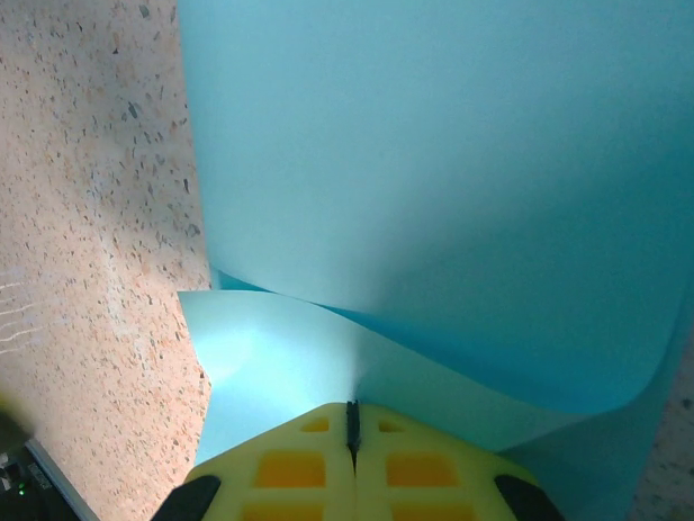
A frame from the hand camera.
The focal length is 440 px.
From the camera's viewpoint, the closer of the spot at pixel (284,324) and the spot at pixel (622,34) is the spot at pixel (622,34).
The spot at pixel (16,395) has a depth from the camera of 38 centimetres.
The difference in camera distance, the spot at pixel (167,87) minus the spot at pixel (409,511), is 5 centimetres.
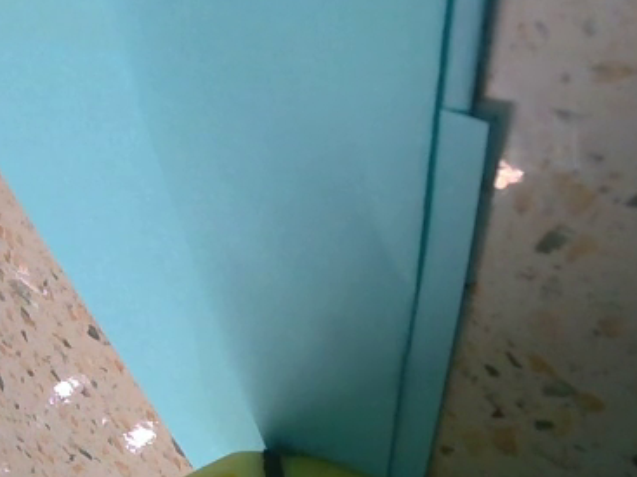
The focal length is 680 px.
The spot at pixel (264,403) has a depth from the camera of 9 centimetres.
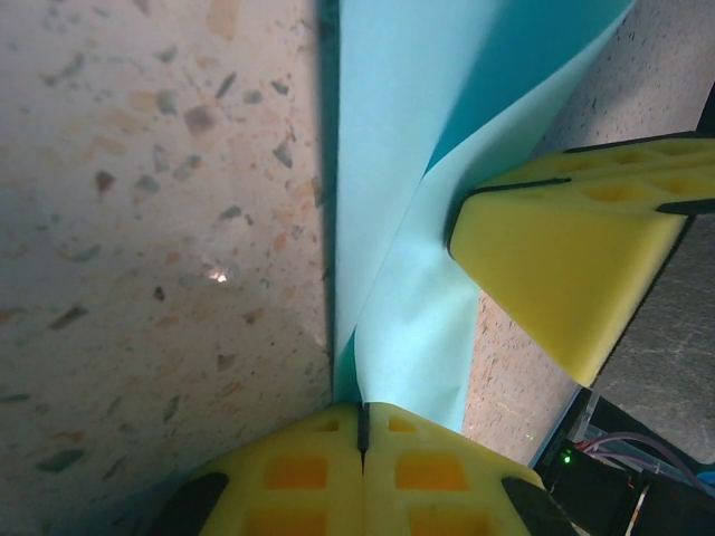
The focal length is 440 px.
The spot at pixel (274,159) has a depth from the camera of 6 centimetres.
